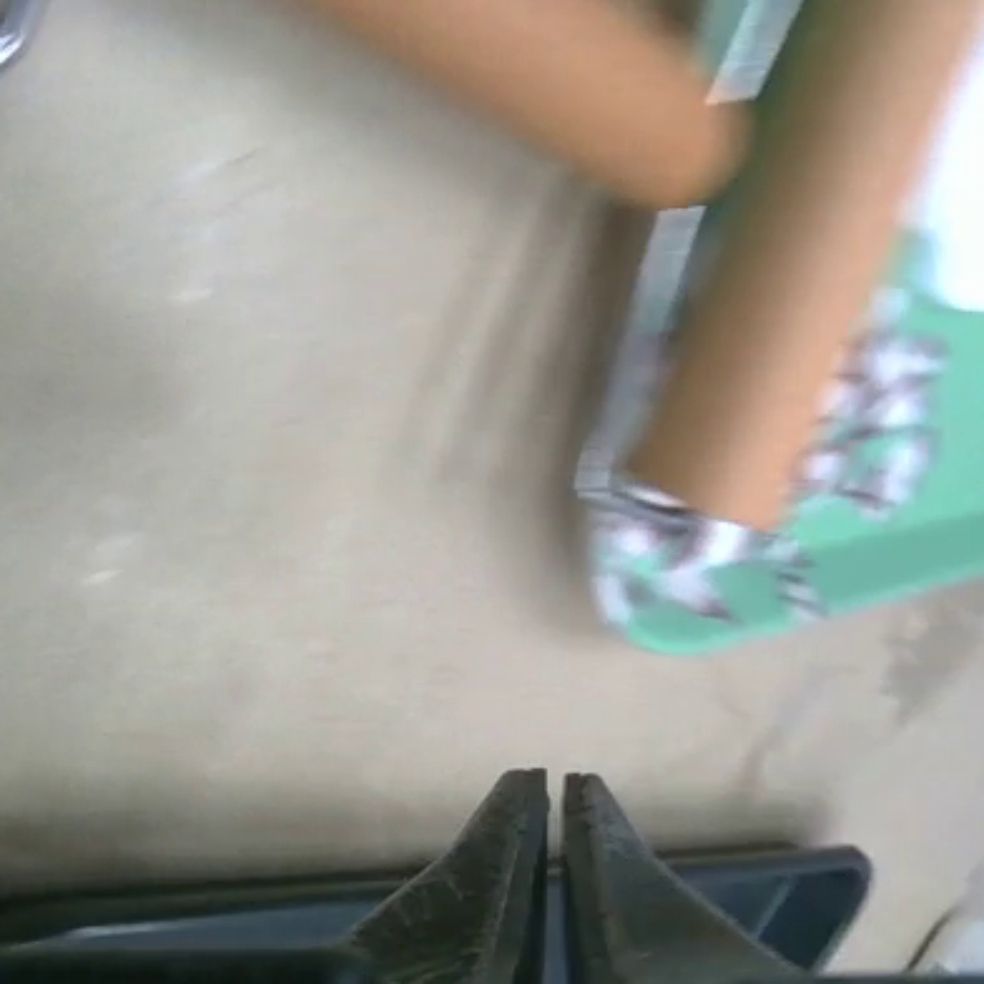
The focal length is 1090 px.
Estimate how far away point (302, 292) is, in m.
0.169
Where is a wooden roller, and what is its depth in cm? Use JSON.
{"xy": [877, 48], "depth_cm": 16.7}
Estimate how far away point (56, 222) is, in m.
0.142
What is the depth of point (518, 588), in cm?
23.3
